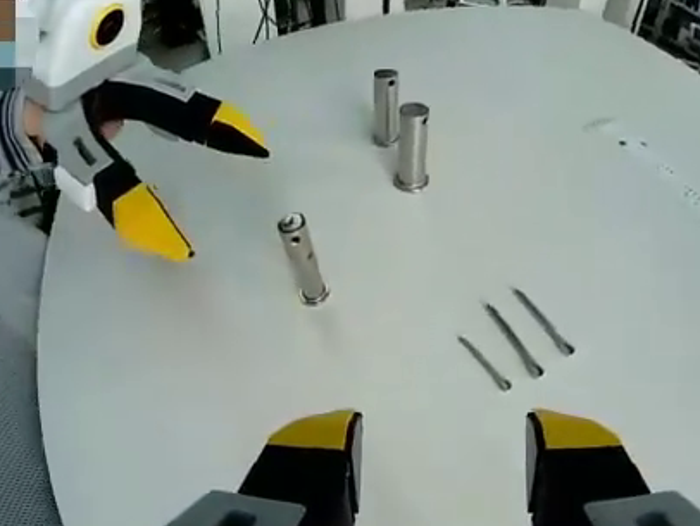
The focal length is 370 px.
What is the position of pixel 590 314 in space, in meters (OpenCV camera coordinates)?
(0.146, 0.034, 0.187)

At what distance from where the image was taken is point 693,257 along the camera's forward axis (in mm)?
196

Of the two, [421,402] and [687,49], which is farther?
[687,49]

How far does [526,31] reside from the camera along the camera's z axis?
19.35 inches

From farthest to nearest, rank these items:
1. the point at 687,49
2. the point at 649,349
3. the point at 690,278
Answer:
the point at 687,49
the point at 690,278
the point at 649,349

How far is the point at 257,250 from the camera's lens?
245 millimetres

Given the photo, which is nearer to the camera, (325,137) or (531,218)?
(531,218)

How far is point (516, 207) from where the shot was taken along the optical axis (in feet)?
0.80

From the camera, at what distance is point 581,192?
0.25 m

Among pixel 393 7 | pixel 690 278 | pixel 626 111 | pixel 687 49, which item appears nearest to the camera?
pixel 690 278

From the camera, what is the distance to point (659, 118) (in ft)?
1.05

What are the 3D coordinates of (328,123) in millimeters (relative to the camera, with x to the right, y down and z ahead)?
(-24, -131, 329)

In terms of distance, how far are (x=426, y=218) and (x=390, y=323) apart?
0.08 m

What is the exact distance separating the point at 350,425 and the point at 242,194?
0.22 meters

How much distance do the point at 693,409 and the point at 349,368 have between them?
21.7 cm

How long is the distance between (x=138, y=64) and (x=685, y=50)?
504.6 centimetres

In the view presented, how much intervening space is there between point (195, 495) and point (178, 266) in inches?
6.07

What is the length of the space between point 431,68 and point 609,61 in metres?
0.35

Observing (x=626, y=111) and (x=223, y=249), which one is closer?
(x=223, y=249)

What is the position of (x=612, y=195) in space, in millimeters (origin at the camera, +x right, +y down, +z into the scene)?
(217, -57, 243)

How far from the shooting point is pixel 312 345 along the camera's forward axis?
7.88 inches

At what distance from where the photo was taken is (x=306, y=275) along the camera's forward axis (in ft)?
0.64

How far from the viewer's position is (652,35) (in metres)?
2.71
